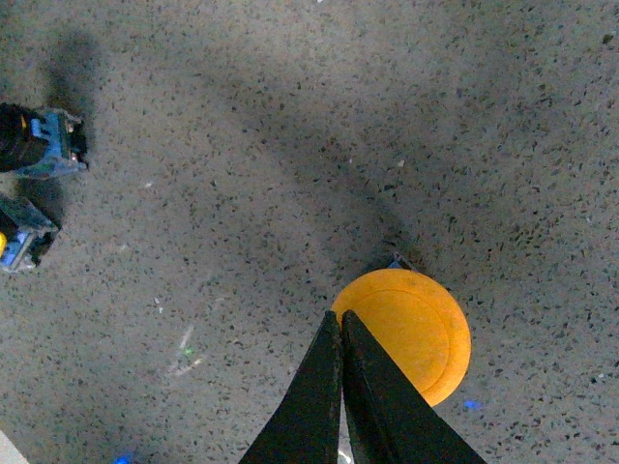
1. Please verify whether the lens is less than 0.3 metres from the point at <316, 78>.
Yep.
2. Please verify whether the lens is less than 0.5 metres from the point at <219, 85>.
Yep.
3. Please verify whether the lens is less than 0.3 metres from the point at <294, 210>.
Yep.
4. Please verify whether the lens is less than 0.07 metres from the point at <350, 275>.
Nope.
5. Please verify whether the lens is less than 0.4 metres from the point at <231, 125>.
Yep.
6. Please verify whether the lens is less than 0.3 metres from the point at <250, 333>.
Yep.
